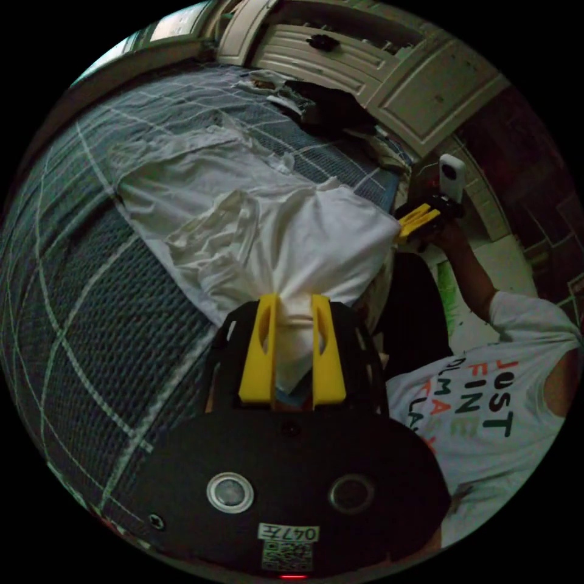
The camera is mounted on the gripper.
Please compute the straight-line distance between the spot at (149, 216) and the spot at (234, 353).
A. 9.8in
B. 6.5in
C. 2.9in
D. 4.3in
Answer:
A
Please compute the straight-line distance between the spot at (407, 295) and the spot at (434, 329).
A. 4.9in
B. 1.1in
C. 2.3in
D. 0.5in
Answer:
A
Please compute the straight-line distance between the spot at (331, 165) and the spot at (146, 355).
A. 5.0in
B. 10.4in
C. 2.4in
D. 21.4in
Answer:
D
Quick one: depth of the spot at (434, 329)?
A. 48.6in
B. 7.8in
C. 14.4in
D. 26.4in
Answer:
C
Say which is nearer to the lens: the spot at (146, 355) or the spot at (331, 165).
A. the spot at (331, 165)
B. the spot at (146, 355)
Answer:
B
